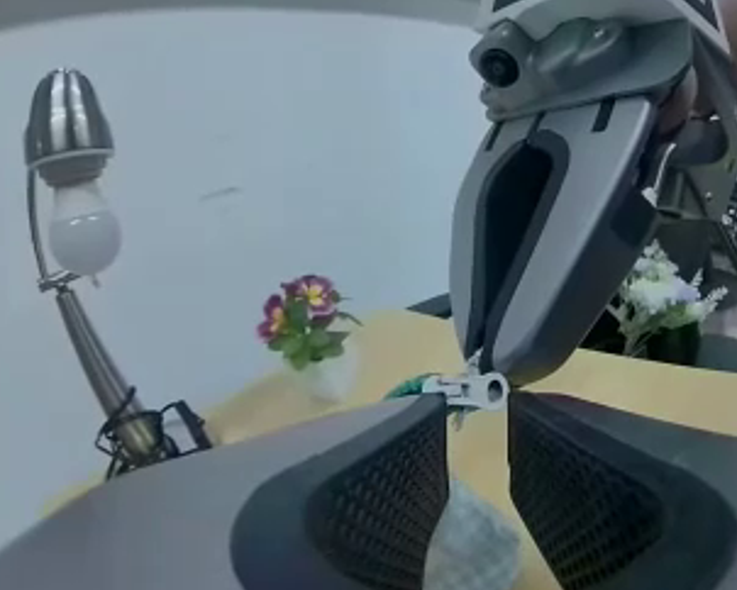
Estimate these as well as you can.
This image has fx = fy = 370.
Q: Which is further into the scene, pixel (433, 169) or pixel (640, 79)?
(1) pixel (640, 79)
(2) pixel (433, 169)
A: (2) pixel (433, 169)
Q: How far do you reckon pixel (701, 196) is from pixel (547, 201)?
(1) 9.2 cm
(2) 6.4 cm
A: (1) 9.2 cm
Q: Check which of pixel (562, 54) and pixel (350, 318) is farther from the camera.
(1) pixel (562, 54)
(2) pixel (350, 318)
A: (2) pixel (350, 318)
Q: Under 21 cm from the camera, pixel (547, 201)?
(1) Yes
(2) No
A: (1) Yes
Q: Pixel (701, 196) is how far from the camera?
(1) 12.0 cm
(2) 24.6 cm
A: (1) 12.0 cm
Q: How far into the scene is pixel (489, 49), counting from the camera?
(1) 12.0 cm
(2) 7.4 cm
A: (1) 12.0 cm
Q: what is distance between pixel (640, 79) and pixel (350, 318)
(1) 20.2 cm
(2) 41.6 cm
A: (2) 41.6 cm
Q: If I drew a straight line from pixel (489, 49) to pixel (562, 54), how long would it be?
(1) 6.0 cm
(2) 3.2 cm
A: (2) 3.2 cm
